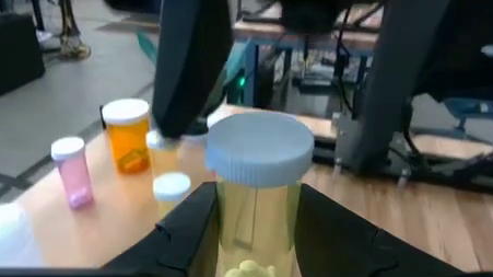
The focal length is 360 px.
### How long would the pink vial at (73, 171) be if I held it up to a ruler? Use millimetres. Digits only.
65

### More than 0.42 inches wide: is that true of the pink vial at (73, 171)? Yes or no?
yes

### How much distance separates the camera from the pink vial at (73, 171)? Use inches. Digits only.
11.9

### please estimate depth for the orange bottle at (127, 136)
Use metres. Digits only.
0.354

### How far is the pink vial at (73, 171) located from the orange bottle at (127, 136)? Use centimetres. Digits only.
6.7

